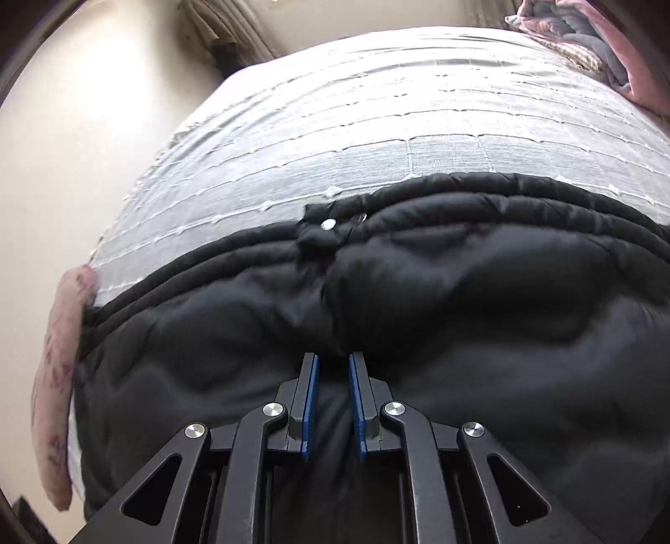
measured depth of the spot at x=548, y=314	9.3 cm
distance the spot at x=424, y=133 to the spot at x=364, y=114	10.0 cm
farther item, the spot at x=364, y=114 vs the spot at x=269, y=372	The spot at x=364, y=114
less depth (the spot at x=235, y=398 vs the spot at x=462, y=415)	The spot at x=462, y=415
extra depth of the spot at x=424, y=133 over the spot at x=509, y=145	4.1 cm
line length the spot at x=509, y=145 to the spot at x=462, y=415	24.7 cm
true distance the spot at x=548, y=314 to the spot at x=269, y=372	14.2 cm
